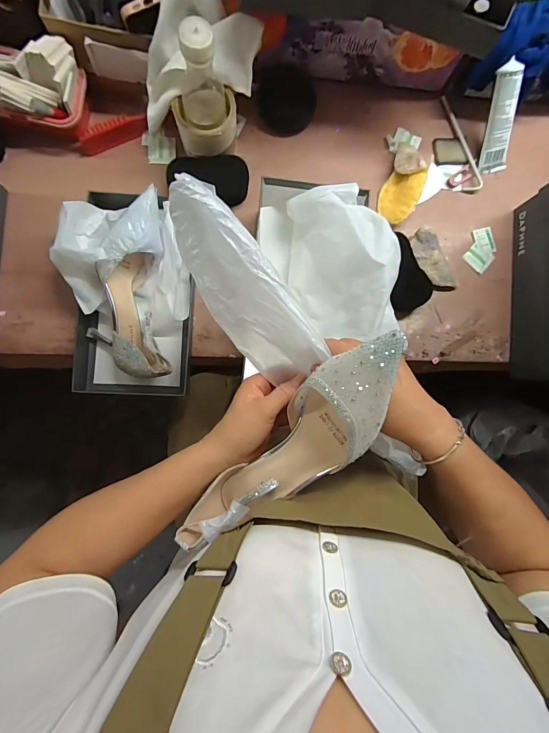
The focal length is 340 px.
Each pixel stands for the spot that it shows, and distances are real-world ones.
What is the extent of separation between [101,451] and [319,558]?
41.68 inches

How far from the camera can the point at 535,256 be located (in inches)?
20.99

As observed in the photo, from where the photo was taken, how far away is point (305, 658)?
199 millimetres

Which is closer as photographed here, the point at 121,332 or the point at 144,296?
the point at 121,332

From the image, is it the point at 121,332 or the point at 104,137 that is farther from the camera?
the point at 104,137

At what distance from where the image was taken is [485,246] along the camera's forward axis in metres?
0.583

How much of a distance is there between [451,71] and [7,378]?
54.56 inches

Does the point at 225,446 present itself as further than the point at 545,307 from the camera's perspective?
No

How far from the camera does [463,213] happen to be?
58.8cm

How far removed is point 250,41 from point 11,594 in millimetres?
666

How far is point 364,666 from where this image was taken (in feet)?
0.641

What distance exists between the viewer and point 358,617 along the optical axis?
0.222 meters

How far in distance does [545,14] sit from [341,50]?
28.1 centimetres

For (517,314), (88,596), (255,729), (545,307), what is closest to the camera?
(255,729)

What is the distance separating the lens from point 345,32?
0.493 meters

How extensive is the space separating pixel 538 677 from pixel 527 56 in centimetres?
72.2

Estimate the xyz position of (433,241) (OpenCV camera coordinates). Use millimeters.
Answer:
(259, -205, 561)

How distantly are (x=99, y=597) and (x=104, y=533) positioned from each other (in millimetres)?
54

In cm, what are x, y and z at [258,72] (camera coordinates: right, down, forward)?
(-2.5, -46.0, 53.8)

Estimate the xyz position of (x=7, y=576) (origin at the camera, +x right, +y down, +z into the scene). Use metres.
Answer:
(-0.222, 0.174, 0.285)

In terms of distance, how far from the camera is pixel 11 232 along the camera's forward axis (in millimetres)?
551

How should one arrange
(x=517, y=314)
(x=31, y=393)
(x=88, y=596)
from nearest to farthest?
(x=88, y=596) → (x=517, y=314) → (x=31, y=393)

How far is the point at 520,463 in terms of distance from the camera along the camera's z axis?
76.3 centimetres
